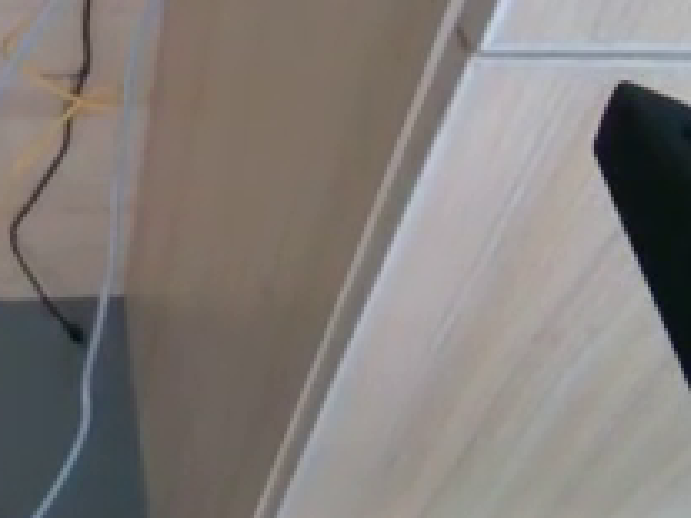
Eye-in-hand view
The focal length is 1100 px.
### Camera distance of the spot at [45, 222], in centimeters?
112.1 centimeters

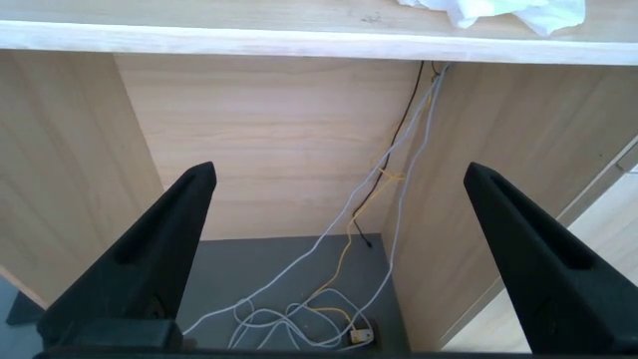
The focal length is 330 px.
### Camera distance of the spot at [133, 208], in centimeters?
78.8 centimeters

